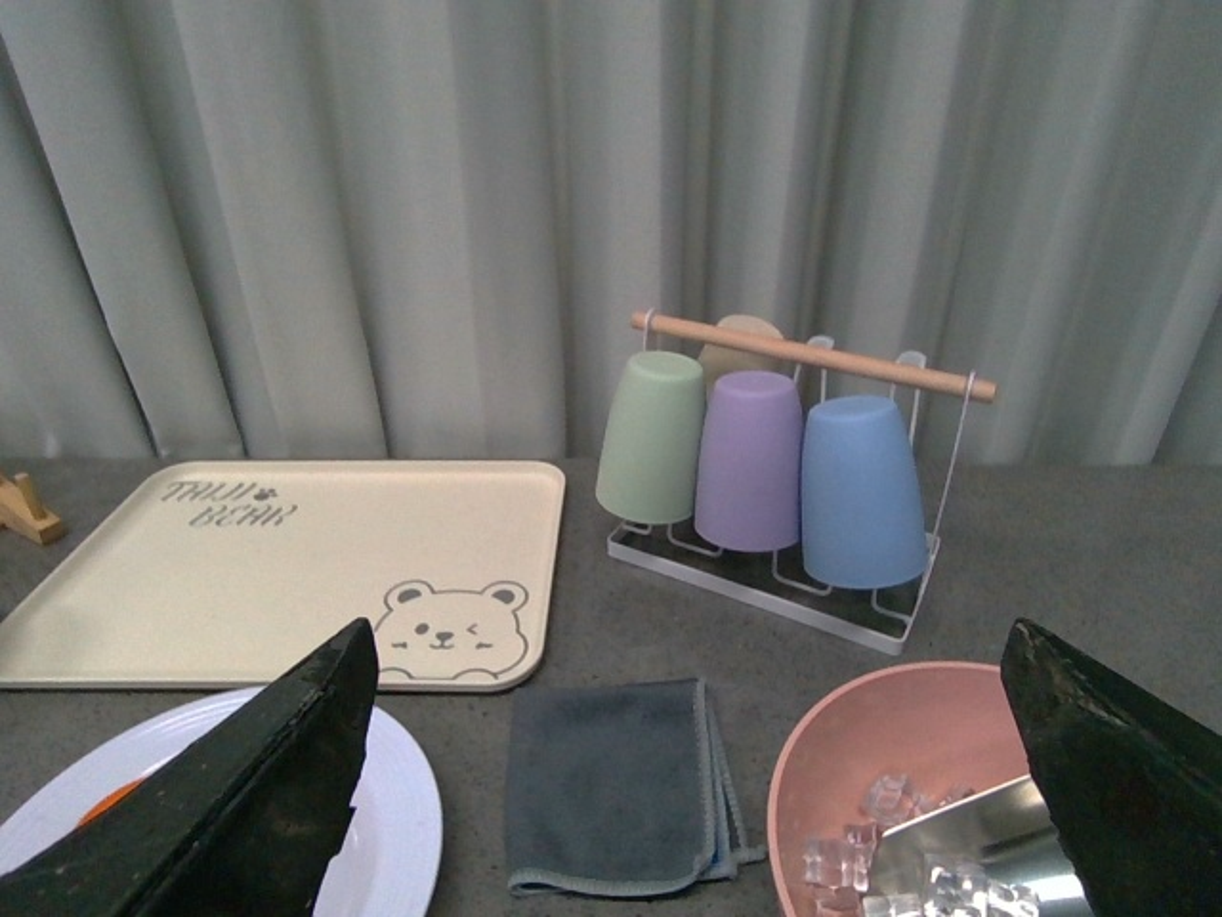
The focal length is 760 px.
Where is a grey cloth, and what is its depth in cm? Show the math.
Pixel: (621, 807)
Edge pixels: (507, 796), (732, 785)
Apparent size = √((732 − 507)² + (796 − 785)²) = 225 px
True size ≈ 12.4 cm
Depth = focal length × true size ÷ apparent size = 760 × 12.4 ÷ 225 = 41.9 cm
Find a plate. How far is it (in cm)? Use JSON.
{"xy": [384, 870], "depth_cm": 35.9}
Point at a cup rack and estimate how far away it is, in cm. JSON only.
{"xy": [875, 619], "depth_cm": 52.8}
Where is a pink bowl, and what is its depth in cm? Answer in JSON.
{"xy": [927, 721], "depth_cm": 37.5}
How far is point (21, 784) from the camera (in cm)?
43.9
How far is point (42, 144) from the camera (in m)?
0.585
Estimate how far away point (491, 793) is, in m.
0.424
